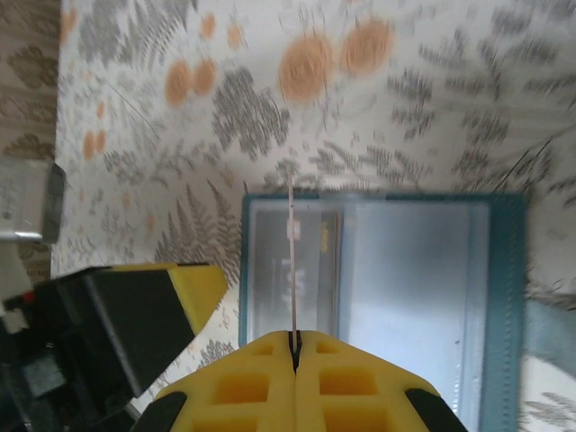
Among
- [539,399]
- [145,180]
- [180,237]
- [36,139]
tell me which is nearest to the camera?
[539,399]

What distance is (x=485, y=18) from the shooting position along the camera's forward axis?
0.146 metres

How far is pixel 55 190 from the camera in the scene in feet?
0.602

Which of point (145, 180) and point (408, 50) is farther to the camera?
point (145, 180)

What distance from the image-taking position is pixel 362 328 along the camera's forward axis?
172 millimetres

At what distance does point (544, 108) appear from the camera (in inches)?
5.21

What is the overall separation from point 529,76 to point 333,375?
0.137 m

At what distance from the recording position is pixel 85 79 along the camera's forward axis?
46.0cm

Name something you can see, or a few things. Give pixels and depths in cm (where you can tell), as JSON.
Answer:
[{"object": "card holder", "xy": [378, 270], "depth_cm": 17.1}, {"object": "thin pale credit card", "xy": [292, 261]}]

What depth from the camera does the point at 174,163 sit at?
0.310m

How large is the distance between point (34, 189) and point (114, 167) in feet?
0.793

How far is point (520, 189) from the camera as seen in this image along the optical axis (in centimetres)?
13.7

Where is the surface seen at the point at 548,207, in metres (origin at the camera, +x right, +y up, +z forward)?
(0.097, 0.003, 0.131)

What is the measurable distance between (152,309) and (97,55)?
0.403 meters

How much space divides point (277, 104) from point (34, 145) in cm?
54.7

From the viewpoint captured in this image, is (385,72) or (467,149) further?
(385,72)

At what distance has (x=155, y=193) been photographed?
0.332m

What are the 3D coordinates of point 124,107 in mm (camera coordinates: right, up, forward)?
(-180, 117, 379)
